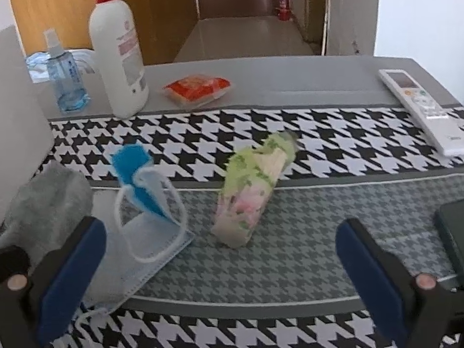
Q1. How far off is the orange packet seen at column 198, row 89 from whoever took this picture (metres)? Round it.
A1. 0.35 metres

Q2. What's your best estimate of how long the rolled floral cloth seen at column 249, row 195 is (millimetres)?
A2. 93 millimetres

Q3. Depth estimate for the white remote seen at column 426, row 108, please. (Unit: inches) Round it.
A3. 11 inches

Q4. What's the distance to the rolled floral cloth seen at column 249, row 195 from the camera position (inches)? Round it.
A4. 8 inches

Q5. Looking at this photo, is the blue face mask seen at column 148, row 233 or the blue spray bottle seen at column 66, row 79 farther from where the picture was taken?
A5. the blue spray bottle

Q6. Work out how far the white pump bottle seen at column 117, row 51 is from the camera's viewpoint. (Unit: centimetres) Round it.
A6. 31 centimetres

